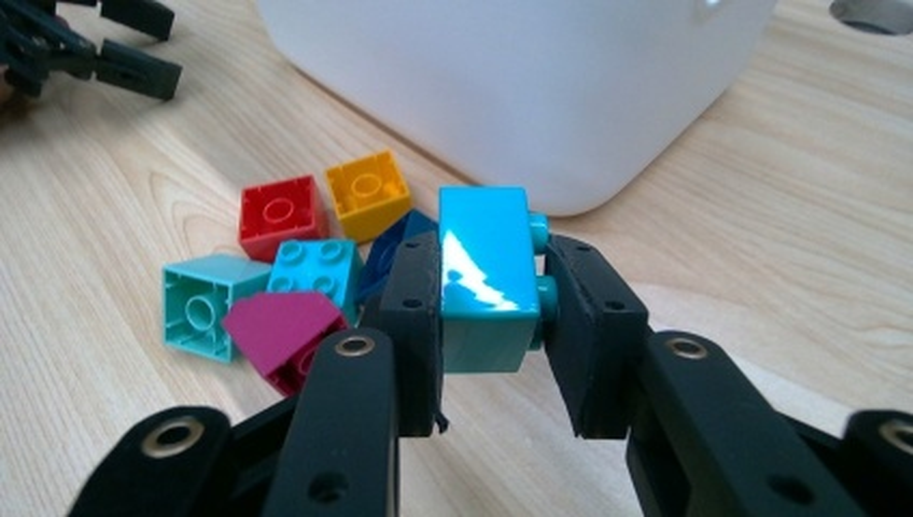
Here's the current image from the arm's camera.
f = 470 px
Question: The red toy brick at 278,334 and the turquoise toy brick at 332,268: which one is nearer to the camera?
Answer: the red toy brick

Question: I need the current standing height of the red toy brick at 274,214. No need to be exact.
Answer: approximately 2 centimetres

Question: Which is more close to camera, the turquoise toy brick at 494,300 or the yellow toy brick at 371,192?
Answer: the turquoise toy brick

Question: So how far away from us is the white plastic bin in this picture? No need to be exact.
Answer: approximately 15 centimetres

